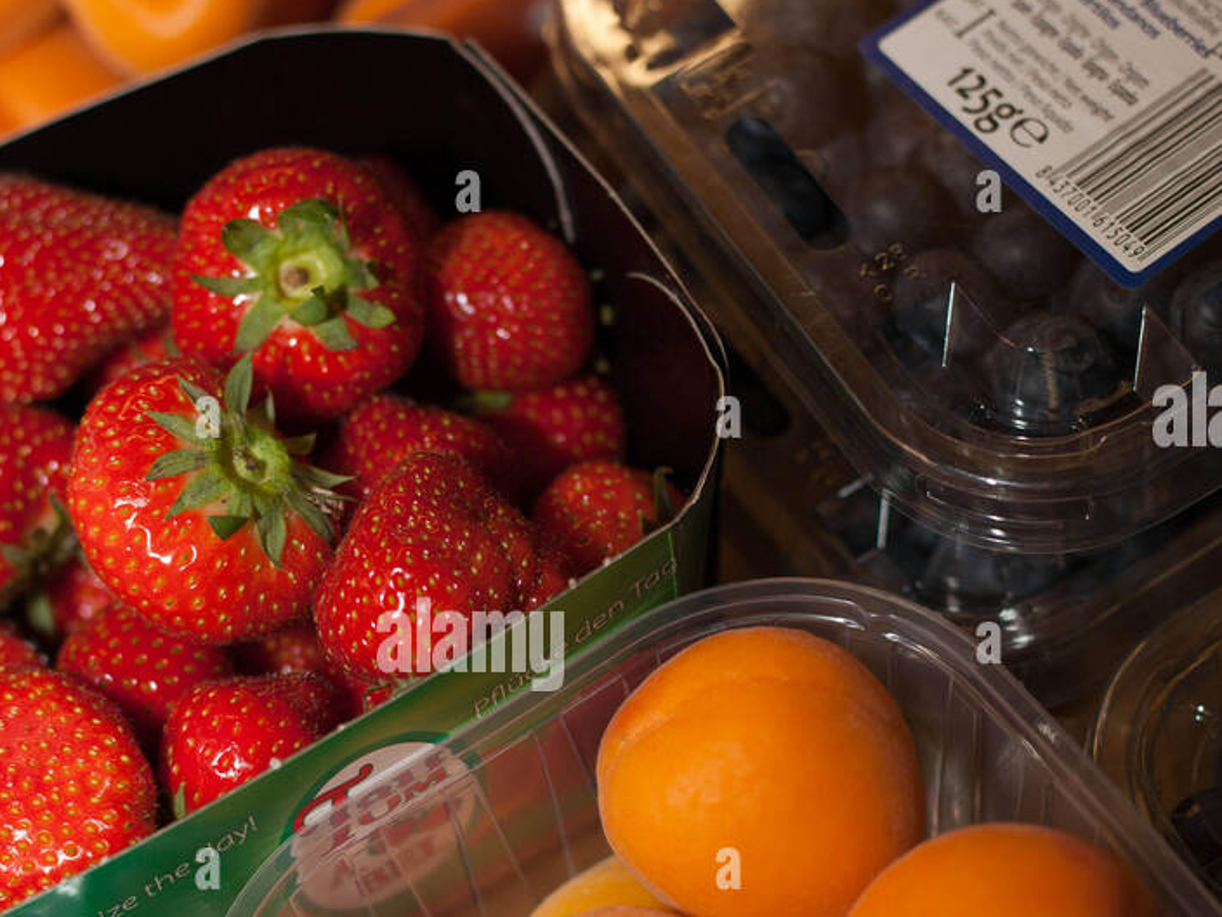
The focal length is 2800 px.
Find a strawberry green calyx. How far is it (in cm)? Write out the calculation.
Location: (243, 466)
Edge pixels: (153, 410), (330, 539)
Apparent size = sqrt((330 - 153)^2 + (539 - 410)^2) = 219 px
Physical size ≈ 3.1 cm
Distance = focal length * physical size / apparent size = 2800 * 3.1 / 219 = 39.6 cm
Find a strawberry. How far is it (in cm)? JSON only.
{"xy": [16, 282], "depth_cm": 43.3}
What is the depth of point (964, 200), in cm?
42.0
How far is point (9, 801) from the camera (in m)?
0.395
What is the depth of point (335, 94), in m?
0.442
